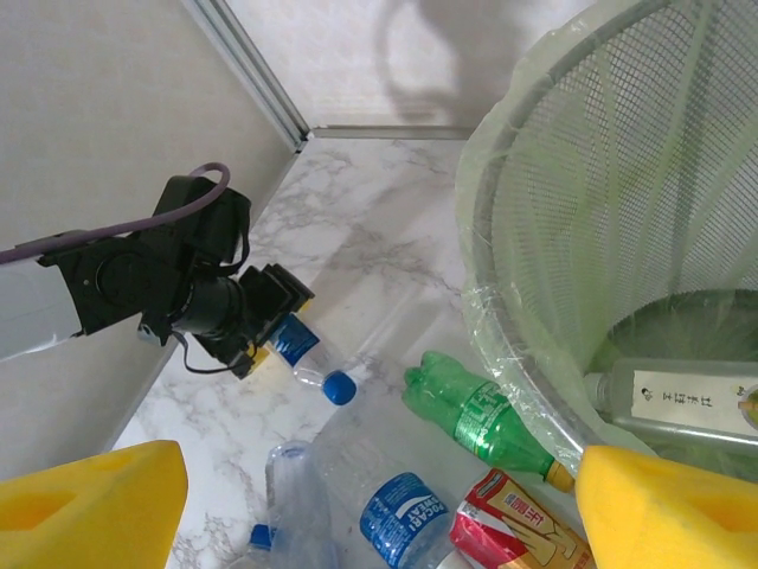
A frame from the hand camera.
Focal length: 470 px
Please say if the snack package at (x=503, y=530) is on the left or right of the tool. Right.
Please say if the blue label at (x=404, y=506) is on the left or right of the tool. Right.
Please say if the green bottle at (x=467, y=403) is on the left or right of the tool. Right.
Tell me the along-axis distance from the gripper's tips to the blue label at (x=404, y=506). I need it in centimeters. Around 18.7cm.
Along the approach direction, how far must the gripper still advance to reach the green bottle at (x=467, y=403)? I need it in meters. Around 0.240m.
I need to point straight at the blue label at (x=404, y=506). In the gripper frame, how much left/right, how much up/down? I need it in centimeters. 1.7cm to the right; 23.1cm down.
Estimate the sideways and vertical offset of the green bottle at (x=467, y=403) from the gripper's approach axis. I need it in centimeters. 6.9cm to the right; 17.4cm down.
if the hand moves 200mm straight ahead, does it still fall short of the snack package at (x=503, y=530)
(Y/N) N.
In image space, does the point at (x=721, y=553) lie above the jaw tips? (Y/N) N.
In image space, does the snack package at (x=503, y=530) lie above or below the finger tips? Below.
